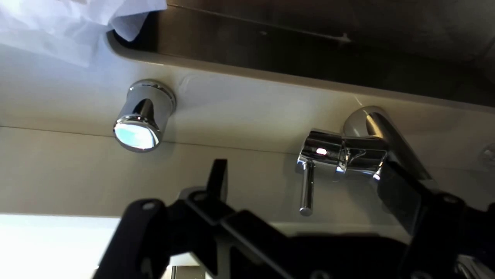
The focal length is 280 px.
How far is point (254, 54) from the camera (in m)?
0.33
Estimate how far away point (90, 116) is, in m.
0.29
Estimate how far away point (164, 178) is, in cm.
29.1
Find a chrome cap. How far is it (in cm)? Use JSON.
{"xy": [143, 116], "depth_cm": 24.4}
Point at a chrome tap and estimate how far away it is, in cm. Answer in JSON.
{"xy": [390, 136], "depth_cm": 29.5}
